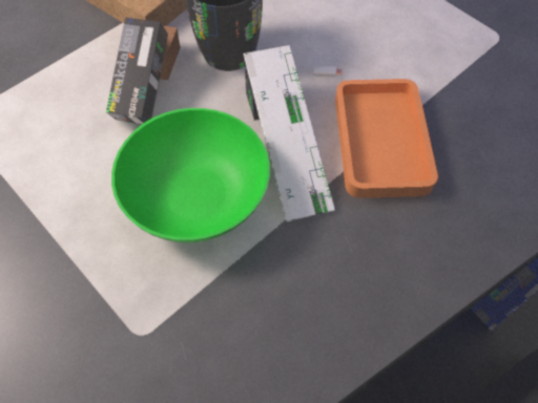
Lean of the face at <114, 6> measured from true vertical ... 0 degrees
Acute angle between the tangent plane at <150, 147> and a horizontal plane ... 56 degrees
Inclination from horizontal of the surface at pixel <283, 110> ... 17 degrees
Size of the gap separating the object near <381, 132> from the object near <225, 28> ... 109 millimetres
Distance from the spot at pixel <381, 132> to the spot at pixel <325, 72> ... 104 millimetres
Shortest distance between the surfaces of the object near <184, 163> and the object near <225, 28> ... 90 millimetres
